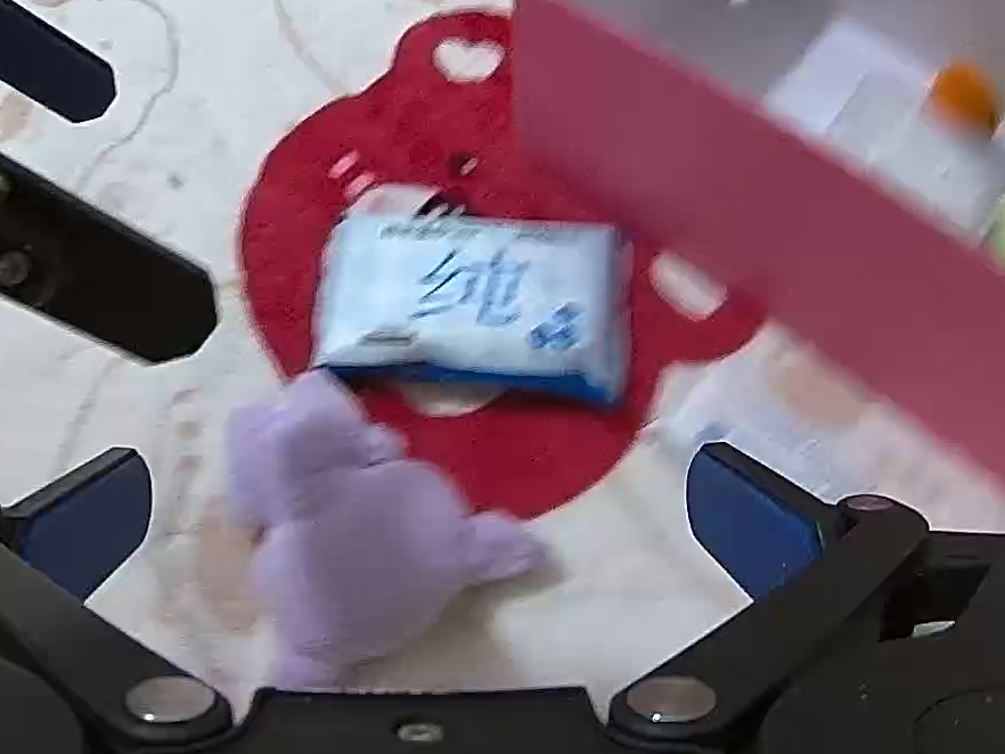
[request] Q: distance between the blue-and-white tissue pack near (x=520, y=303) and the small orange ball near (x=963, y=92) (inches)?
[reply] 9.6 inches
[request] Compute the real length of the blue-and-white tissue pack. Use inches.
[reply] 4.9 inches
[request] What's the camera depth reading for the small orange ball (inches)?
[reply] 13.5 inches
